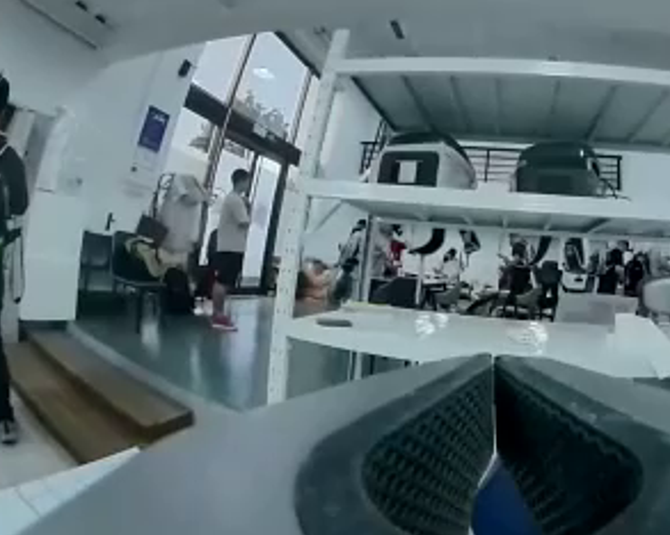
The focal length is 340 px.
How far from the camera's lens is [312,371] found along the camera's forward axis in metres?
3.13

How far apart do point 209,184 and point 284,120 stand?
2164 millimetres

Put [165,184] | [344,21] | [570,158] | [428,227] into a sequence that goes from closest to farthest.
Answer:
[570,158], [428,227], [344,21], [165,184]

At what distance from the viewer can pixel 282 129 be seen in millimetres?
6427

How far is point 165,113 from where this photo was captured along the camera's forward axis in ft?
13.43

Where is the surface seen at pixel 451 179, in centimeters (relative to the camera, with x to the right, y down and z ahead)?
(38.4, -29.7, 111.4)

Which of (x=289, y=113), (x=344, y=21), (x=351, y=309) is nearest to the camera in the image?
(x=351, y=309)

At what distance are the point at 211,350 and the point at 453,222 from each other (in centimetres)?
258.0

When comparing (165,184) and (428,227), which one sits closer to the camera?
(428,227)

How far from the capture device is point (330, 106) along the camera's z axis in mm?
1123

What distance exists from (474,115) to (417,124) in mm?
311

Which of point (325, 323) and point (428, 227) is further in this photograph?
point (428, 227)

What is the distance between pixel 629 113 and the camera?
2.815 ft

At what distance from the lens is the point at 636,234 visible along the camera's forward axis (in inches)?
41.74

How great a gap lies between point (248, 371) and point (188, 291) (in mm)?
2119

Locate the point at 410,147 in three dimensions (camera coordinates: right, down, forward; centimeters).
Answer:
(24.7, -42.1, 116.5)

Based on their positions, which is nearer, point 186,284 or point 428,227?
point 428,227

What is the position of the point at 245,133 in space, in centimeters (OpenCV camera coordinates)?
(-151.9, -205.4, 561.5)

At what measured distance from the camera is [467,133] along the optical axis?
146.2 centimetres

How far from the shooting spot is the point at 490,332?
3.593 feet

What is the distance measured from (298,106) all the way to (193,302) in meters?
4.20

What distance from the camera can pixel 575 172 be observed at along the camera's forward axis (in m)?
0.93

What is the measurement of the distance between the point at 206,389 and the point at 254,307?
9.995 ft
